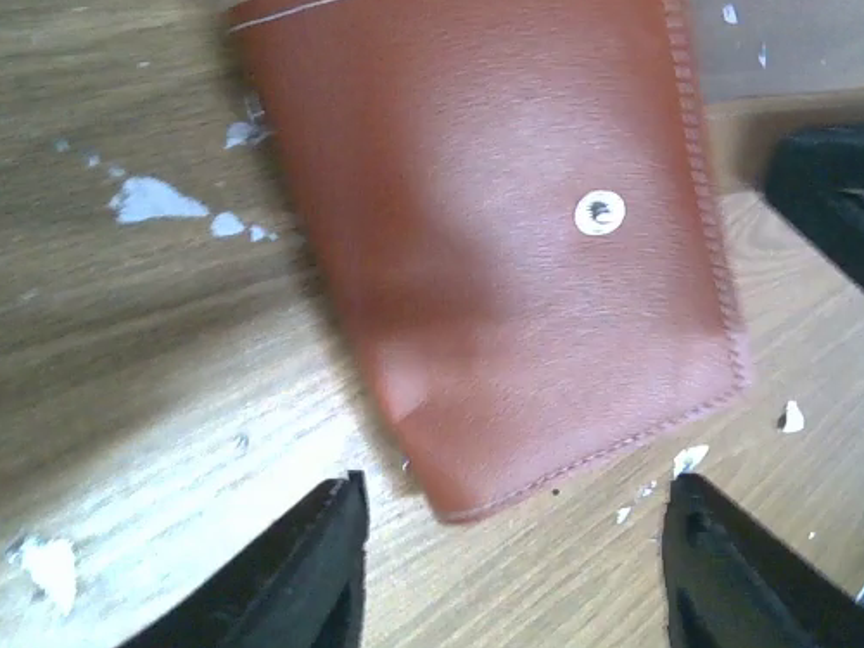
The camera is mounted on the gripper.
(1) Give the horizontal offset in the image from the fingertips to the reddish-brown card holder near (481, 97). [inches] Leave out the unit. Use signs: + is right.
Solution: -0.2
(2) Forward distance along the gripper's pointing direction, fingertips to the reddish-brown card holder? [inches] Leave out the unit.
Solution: 1.7
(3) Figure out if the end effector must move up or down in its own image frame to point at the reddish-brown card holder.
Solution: up
